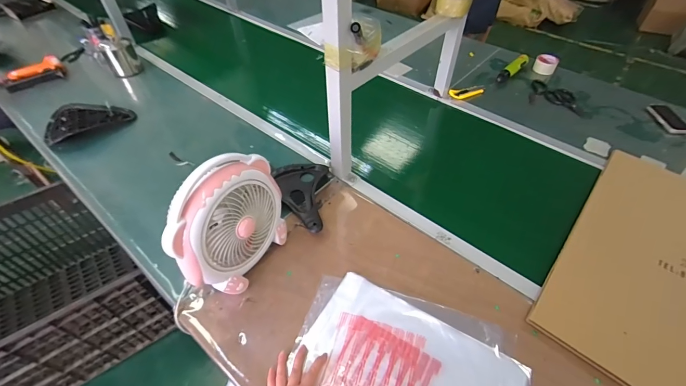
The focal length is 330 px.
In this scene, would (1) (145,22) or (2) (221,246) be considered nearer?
(2) (221,246)

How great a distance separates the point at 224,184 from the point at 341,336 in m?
0.367

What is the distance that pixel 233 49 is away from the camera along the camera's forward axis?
189.4 centimetres

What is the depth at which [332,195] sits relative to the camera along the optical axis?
2.981ft

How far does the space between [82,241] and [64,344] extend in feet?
1.878

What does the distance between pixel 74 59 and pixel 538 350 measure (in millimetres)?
1886

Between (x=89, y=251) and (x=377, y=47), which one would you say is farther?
(x=89, y=251)

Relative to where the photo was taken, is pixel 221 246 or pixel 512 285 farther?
pixel 512 285

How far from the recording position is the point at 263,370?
24.48 inches

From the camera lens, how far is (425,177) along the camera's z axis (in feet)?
4.395

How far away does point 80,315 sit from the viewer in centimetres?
106.1

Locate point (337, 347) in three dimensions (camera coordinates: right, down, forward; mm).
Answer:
(-9, 298, 640)

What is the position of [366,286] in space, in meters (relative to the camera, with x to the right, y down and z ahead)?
(0.052, 0.204, 0.719)

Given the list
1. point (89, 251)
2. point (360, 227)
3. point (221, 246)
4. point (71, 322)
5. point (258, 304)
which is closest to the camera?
point (221, 246)

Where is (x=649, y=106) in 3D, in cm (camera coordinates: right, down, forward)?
(97.2, -27.3, 103.0)

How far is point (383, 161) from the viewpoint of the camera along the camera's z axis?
992 millimetres

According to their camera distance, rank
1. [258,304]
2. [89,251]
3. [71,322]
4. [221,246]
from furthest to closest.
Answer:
[89,251] → [71,322] → [258,304] → [221,246]

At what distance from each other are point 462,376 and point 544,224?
0.505 metres

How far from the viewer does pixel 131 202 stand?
902mm

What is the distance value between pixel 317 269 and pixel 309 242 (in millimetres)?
75

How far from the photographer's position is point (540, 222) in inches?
35.68

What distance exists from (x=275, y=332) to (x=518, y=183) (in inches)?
32.02

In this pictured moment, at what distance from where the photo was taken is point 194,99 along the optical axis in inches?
48.67
